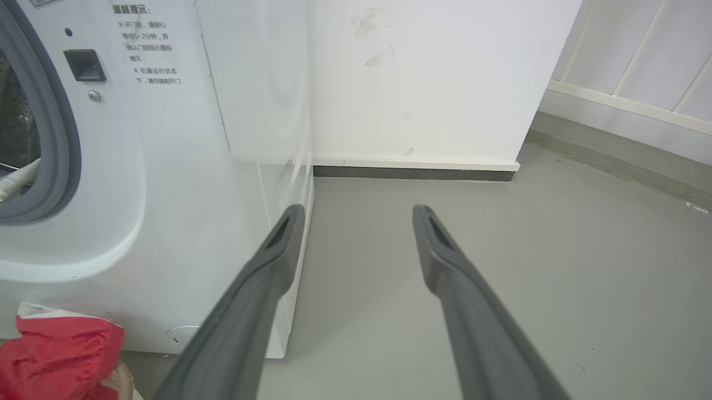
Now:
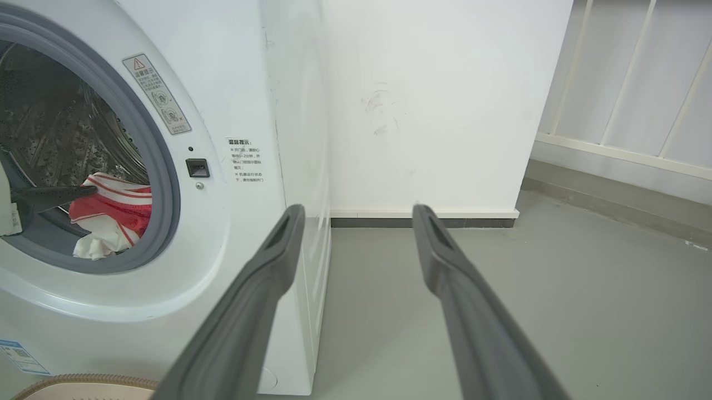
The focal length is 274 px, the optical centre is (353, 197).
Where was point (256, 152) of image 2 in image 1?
[160, 29]
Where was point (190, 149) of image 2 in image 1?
[68, 32]
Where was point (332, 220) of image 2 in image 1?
[315, 168]
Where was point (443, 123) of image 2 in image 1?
[447, 55]
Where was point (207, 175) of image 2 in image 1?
[101, 78]
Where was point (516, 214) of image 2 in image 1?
[516, 167]
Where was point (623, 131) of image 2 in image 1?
[639, 82]
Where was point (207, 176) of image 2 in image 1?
[102, 80]
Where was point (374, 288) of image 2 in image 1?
[359, 242]
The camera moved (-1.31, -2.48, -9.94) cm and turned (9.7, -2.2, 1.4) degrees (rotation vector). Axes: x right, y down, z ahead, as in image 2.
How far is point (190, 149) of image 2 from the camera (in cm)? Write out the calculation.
Same point in image 1: (68, 32)
Lens distortion: too large to triangulate
Estimated depth ≈ 29.9 cm
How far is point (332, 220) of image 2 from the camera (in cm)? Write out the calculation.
Same point in image 1: (315, 168)
Lens distortion: small
With the camera's turn undone = (315, 168) rotated by (-9.7, 2.2, -1.4) degrees = (326, 215)
Disparity in x = 326 − 332 = -6 px, too small to triangulate
Estimated depth ≈ 103.0 cm
